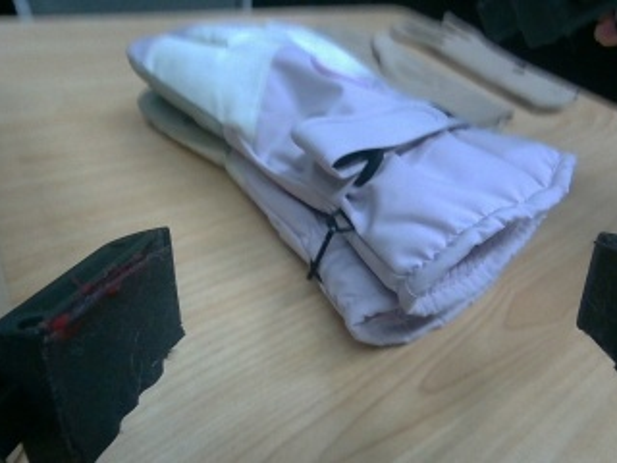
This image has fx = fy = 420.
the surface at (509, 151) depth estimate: 18 centimeters
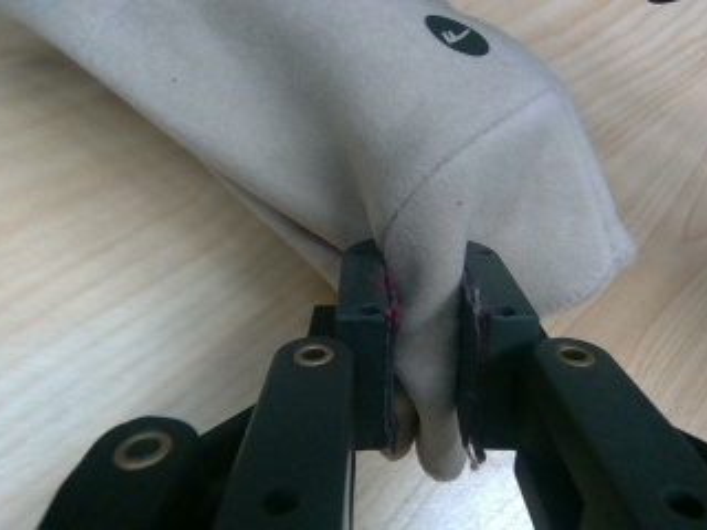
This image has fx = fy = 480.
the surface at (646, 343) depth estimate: 16 centimeters
